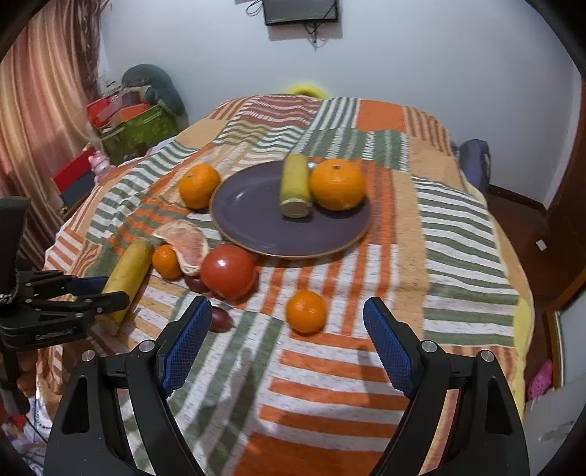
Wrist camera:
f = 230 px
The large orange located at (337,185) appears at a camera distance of 9 inches.
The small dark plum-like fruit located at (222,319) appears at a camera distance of 7 inches.
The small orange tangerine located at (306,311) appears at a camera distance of 7 inches.
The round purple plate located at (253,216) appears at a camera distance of 10 inches.
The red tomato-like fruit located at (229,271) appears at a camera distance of 7 inches.
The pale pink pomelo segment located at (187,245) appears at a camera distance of 8 inches.
